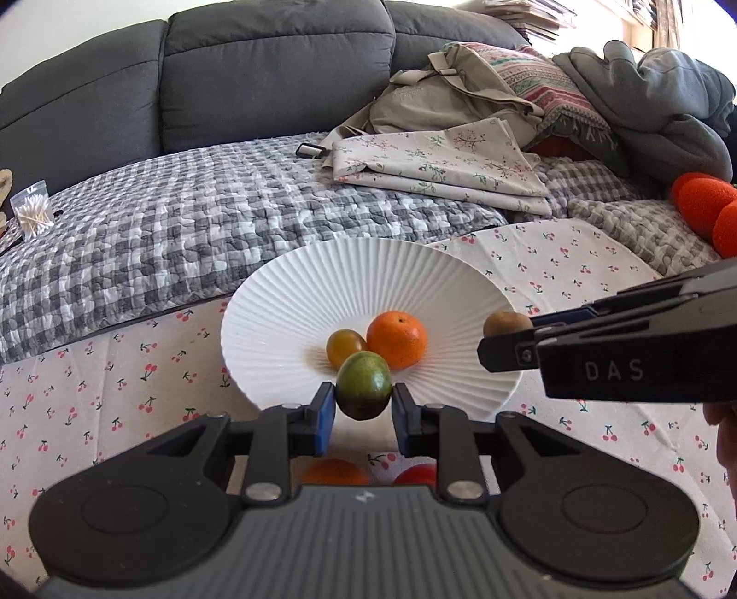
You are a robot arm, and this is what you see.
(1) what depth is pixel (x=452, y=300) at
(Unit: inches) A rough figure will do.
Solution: 11 in
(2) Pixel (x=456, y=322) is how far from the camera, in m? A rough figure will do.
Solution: 0.27 m
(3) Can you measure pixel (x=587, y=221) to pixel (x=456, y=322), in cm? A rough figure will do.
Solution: 33 cm
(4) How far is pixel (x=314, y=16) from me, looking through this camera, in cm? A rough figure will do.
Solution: 61 cm
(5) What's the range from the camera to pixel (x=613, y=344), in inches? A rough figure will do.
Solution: 3 in
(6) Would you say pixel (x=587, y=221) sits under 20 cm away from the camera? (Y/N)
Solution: N
